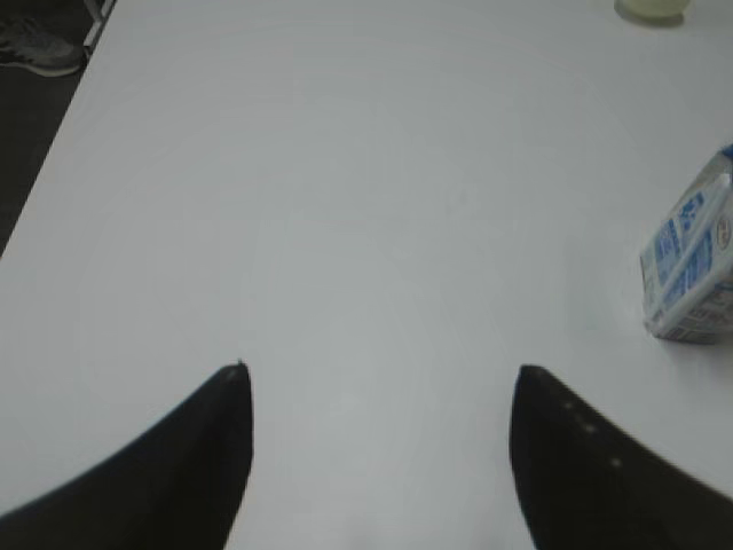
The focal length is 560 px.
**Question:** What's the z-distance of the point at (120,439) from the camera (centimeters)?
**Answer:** 33.1 cm.

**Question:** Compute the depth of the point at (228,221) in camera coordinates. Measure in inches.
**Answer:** 16.1 in.

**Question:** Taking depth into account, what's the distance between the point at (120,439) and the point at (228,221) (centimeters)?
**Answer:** 16.0 cm.

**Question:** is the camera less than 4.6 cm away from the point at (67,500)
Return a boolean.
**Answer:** False

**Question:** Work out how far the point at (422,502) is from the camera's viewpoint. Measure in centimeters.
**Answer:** 31.1 cm.

